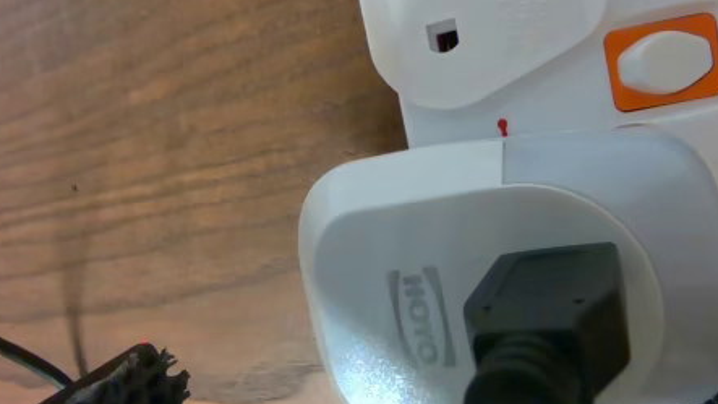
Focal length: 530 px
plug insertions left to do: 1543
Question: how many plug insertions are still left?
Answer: there are 1543 plug insertions left to do.

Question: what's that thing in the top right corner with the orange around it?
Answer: it's a white button or switch set in an orange frame on the white power strip.

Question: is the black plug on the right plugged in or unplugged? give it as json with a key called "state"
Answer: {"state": "plugged in"}

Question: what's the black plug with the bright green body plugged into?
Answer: the plug's body is black, not green; it's in a white adapter

Question: Between the rounded adapter at (384, 249) and the spot at pixel (326, 10), what's the distance? I need it in cm. Leave out the unit.
Answer: 8.6

